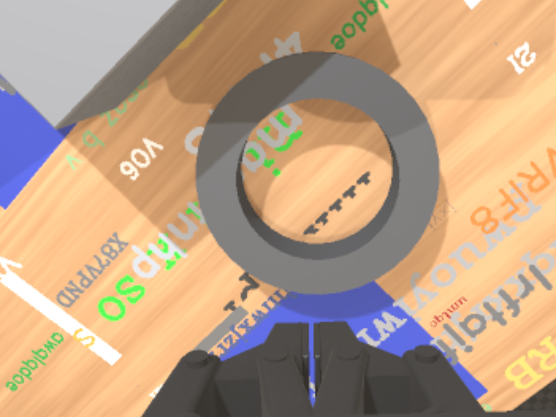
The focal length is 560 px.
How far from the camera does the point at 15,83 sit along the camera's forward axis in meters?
0.210

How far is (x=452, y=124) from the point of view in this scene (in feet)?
0.901

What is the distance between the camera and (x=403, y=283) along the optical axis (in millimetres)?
299

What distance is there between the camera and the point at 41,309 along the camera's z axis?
0.314 m

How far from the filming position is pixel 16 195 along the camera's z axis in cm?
29.6

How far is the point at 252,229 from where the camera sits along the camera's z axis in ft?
0.884

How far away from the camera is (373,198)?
287 mm

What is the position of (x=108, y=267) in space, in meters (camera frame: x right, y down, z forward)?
(-0.090, 0.032, 0.305)

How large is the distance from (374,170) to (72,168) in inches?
5.96

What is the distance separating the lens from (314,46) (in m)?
0.269

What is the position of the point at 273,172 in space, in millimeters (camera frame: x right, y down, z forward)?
(-2, -18, 286)

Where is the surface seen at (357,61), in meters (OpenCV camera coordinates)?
(0.034, -0.062, 0.246)

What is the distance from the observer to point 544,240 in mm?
288
